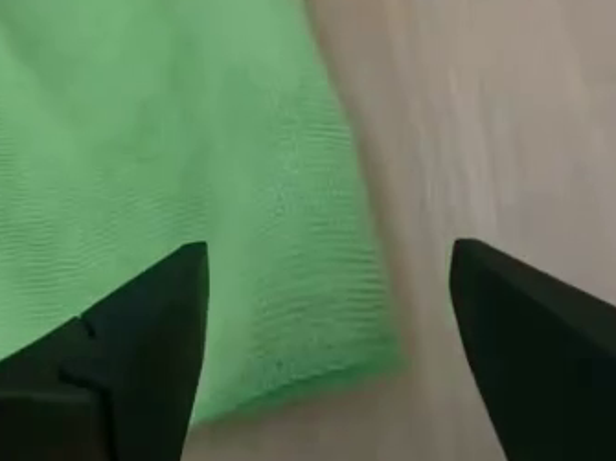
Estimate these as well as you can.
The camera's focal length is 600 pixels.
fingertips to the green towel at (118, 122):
0.111 m.
